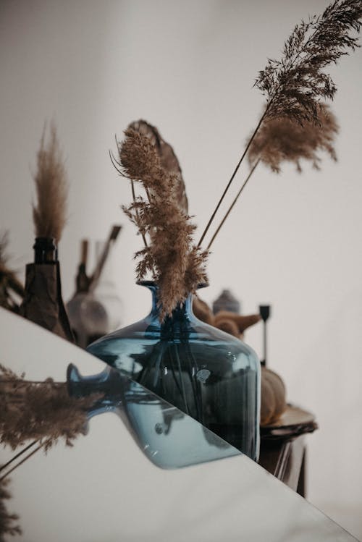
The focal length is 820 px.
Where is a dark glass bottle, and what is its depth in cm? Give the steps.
Position in the image: (45, 290)
Edges: (38, 237), (51, 331)
Apparent span = √((51 - 38)² + (331 - 237)²) = 95 px
Real span ≈ 14.2 cm
Distance = focal length · real span / apparent span = 820 · 14.2 / 95 = 122.6 cm
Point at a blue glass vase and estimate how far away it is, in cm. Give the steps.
Position in the image: (191, 370)
Edges: (127, 326), (258, 416)
Apparent span = √((258 - 127)² + (416 - 326)²) = 159 px
Real span ≈ 19.8 cm
Distance = focal length · real span / apparent span = 820 · 19.8 / 159 = 102.1 cm
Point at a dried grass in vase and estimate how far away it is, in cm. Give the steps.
Position in the image: (161, 223)
Edges: (134, 129), (182, 302)
Apparent span = √((182 - 134)² + (302 - 129)²) = 180 px
Real span ≈ 22.1 cm
Distance = focal length · real span / apparent span = 820 · 22.1 / 180 = 100.7 cm
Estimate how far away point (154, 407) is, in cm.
79.1
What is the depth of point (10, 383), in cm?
74.0
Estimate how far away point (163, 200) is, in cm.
101.4
